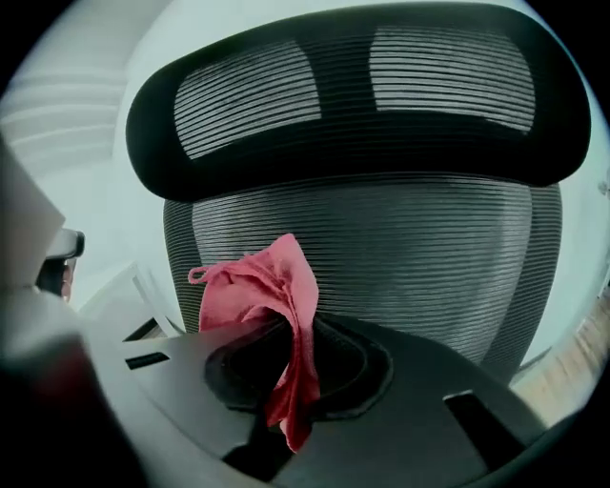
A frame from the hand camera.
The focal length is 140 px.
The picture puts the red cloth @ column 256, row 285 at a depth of 4.3 inches.
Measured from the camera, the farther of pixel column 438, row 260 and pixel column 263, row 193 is pixel column 263, row 193.
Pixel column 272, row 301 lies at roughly 3.9 inches from the camera.
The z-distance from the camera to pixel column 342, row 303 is 4.7 inches.
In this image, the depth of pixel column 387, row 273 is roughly 4.1 inches.
